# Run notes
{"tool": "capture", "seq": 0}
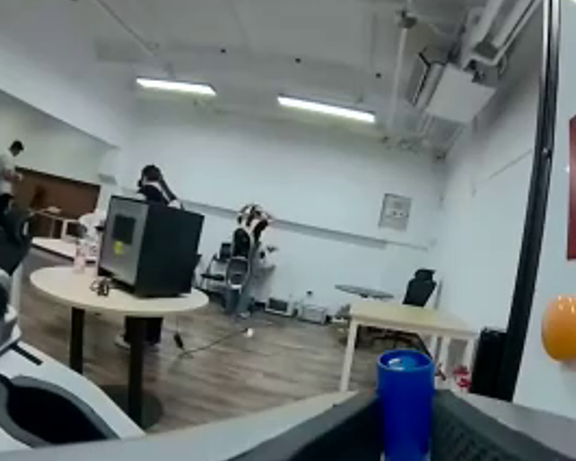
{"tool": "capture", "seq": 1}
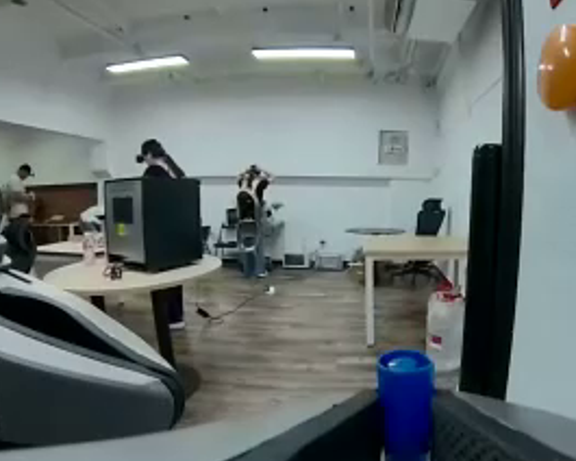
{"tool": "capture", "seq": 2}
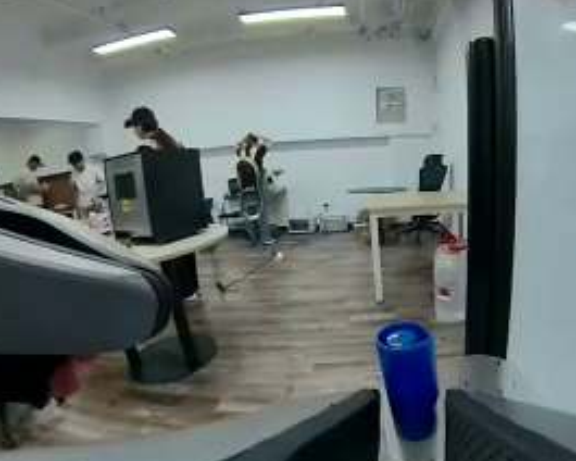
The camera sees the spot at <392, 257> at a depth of 3.49 metres.
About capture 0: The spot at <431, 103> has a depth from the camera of 3.02 metres.
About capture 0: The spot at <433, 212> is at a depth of 4.43 metres.
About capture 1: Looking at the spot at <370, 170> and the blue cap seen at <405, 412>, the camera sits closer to the blue cap seen at <405, 412>.
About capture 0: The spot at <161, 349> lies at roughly 3.01 metres from the camera.
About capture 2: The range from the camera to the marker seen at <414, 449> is 0.10 metres.
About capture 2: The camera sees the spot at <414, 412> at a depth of 0.10 metres.
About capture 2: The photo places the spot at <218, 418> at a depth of 1.52 metres.
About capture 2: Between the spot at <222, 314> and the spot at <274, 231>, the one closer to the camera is the spot at <222, 314>.
